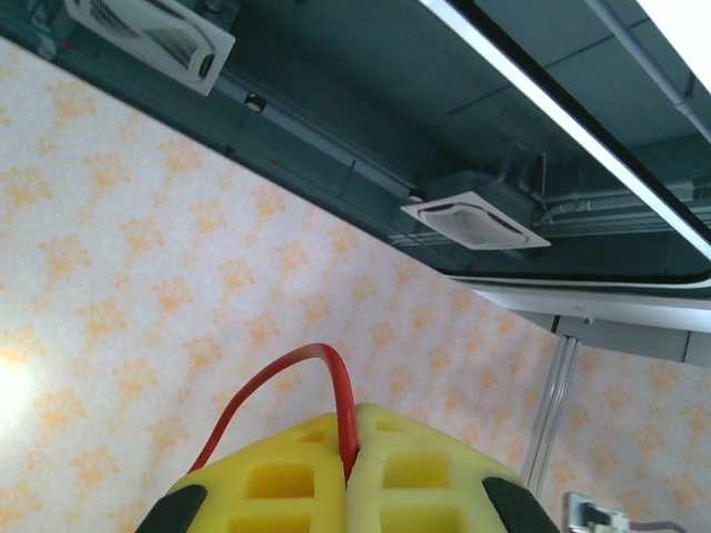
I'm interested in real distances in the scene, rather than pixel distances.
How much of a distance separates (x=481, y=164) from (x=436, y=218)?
57.6cm

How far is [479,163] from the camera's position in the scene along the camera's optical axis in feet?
11.573

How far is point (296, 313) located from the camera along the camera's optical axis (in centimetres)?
71.2

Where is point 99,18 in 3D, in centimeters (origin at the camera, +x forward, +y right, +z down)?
(264.2, -153.1, -152.2)

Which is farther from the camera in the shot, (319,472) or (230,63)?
(230,63)

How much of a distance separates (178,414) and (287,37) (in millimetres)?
3066

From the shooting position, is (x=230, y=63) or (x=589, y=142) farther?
(x=230, y=63)

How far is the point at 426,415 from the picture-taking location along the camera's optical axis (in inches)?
33.20

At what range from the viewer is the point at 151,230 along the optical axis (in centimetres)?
60.6

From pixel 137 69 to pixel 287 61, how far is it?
41.22 inches

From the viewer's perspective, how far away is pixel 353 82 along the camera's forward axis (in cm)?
330.0

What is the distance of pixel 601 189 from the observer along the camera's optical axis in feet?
9.610

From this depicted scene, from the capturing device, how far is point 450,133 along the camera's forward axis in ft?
11.469

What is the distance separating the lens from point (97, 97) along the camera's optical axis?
1.865ft

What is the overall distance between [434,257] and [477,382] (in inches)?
151.73

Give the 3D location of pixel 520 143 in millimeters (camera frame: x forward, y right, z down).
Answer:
(3328, 1303, -947)

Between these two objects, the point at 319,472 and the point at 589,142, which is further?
the point at 589,142

